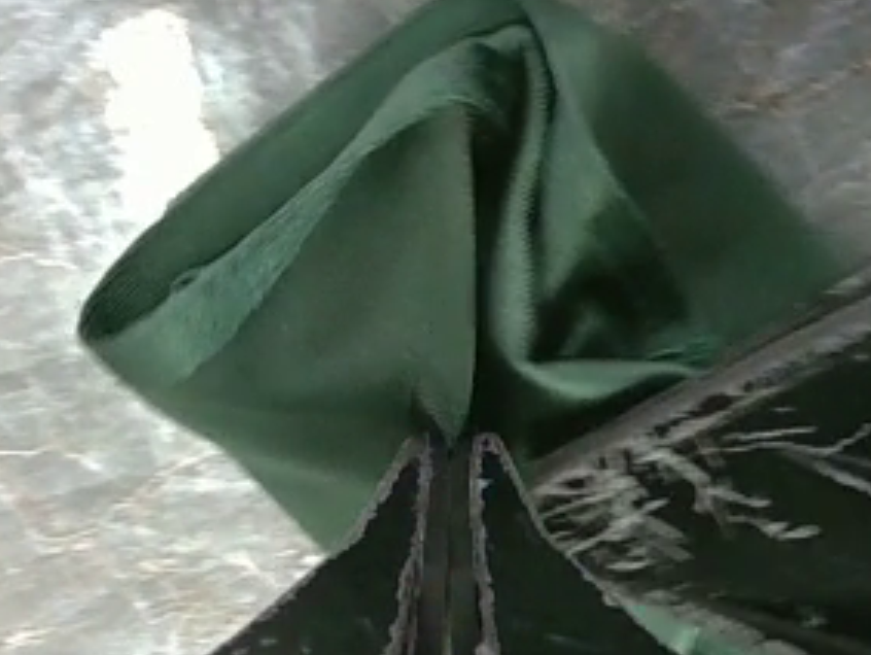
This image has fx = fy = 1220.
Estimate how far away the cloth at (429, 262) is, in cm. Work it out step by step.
Physical size ≈ 5.1 cm
Endpoints: (304, 101), (567, 440)
Size in pixels = √((567 - 304)² + (440 - 101)²) = 429 px
Depth = focal length · physical size / size in pixels = 1220 · 5.1 / 429 = 14.5 cm
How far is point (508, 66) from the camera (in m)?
0.14
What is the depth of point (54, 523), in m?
0.19
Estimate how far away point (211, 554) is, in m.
0.19
